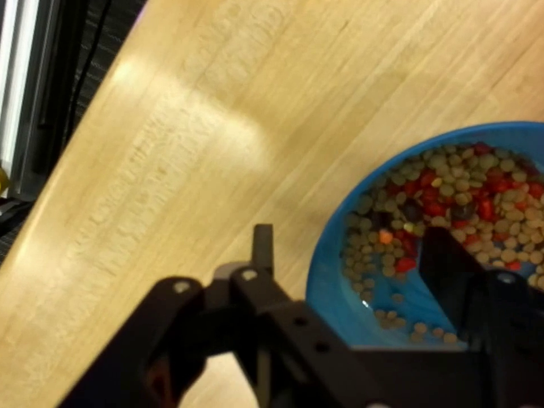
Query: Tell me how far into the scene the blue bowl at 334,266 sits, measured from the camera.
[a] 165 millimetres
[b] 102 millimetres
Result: [a] 165 millimetres
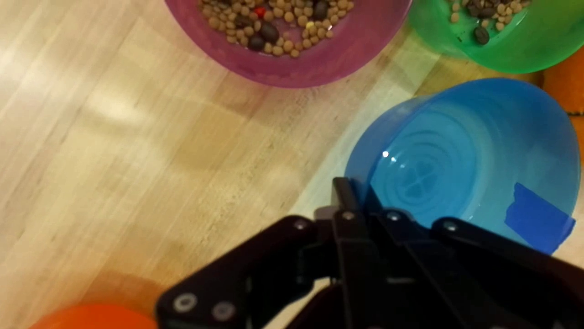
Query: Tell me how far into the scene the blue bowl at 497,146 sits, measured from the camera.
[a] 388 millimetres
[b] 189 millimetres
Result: [b] 189 millimetres
